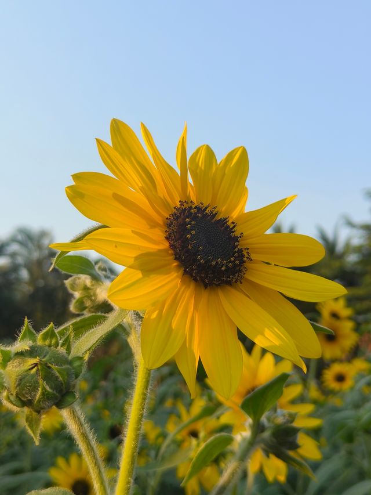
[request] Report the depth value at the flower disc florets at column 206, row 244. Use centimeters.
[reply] roughly 29.7 centimeters
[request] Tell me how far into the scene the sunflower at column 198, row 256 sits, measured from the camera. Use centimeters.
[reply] roughly 28.5 centimeters
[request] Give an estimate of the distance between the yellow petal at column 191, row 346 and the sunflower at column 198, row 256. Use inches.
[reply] roughly 1.6 inches
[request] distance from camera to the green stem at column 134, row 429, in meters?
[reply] roughly 0.252 meters
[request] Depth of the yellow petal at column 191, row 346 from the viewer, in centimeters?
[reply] roughly 26.1 centimeters
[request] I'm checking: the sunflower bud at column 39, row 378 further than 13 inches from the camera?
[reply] nope
